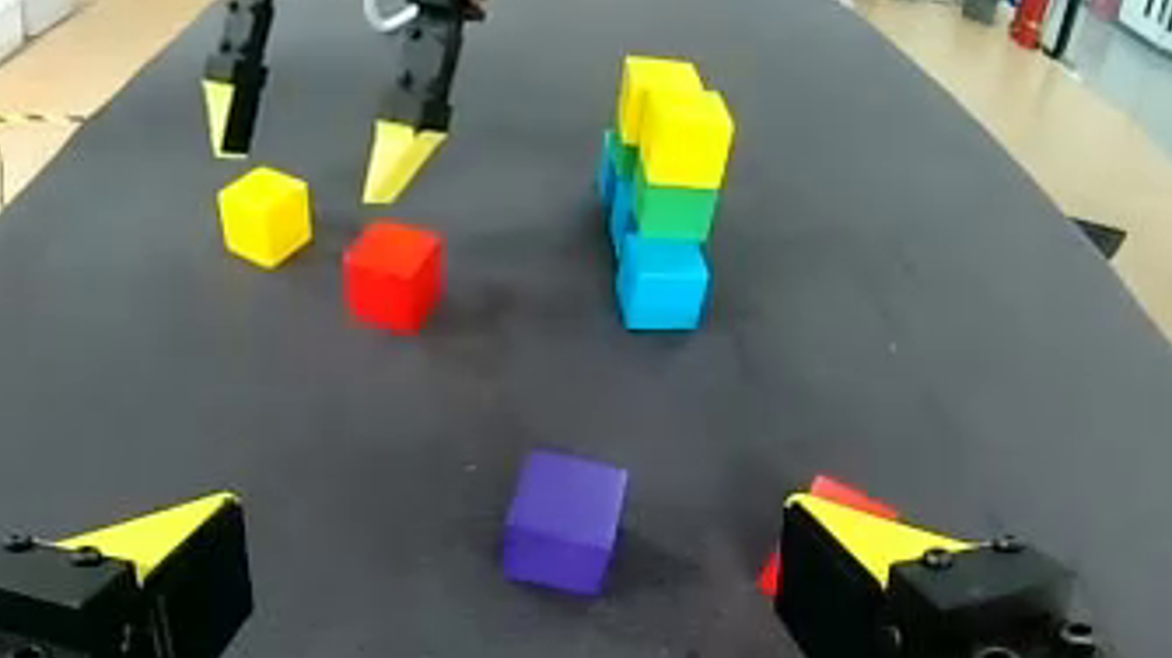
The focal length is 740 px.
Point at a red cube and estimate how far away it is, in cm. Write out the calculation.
Location: (397, 257)
Endpoints: (380, 327), (403, 225)
Apparent size = sqrt((403 - 380)^2 + (327 - 225)^2) = 105 px
Actual size ≈ 4.2 cm
Depth = focal length * actual size / apparent size = 740 * 4.2 / 105 = 29.6 cm
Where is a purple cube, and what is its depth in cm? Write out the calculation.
Location: (561, 533)
Endpoints: (513, 510), (618, 537)
Apparent size = sqrt((618 - 513)^2 + (537 - 510)^2) = 108 px
Actual size ≈ 2.9 cm
Depth = focal length * actual size / apparent size = 740 * 2.9 / 108 = 19.9 cm
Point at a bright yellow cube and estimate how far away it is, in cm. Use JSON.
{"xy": [645, 71], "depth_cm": 30.8}
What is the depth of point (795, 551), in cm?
10.2
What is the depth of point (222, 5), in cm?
62.4
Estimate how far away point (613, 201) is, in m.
0.36
